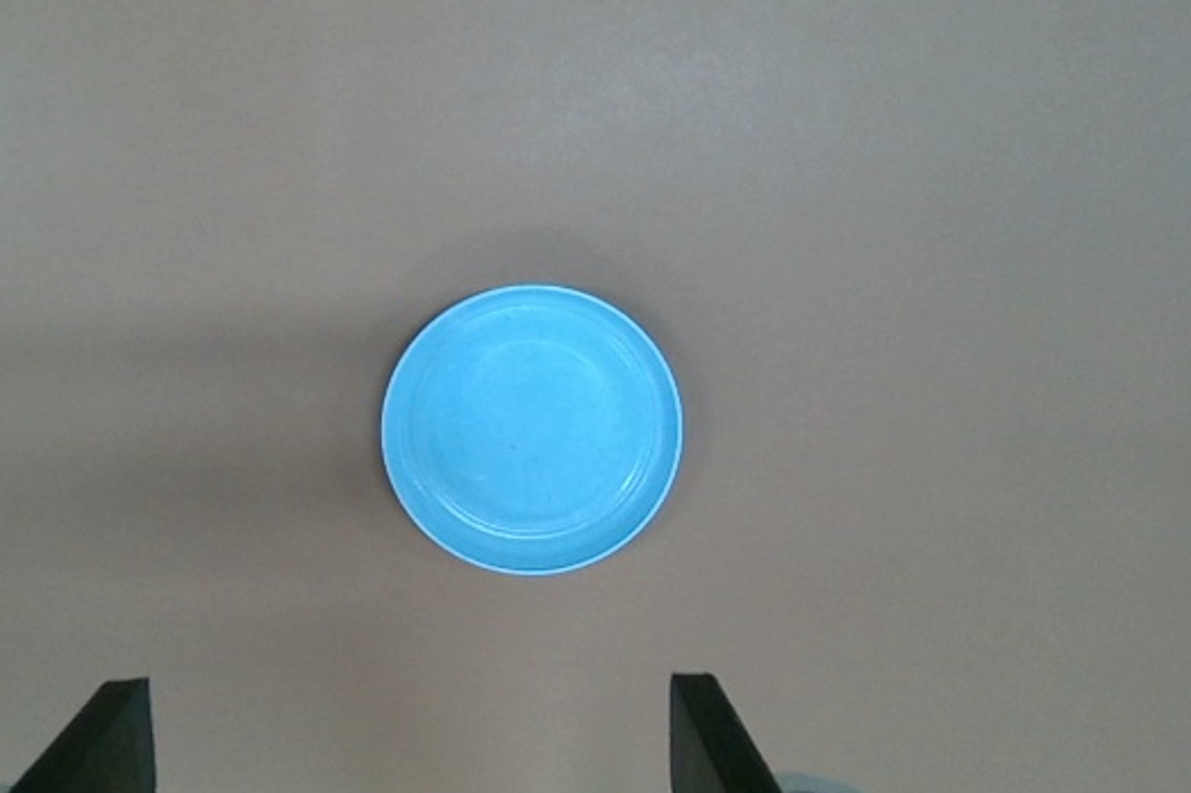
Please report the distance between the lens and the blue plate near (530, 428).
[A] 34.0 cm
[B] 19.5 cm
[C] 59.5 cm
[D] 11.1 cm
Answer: [C] 59.5 cm
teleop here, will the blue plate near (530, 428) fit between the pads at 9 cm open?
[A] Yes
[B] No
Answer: [B] No
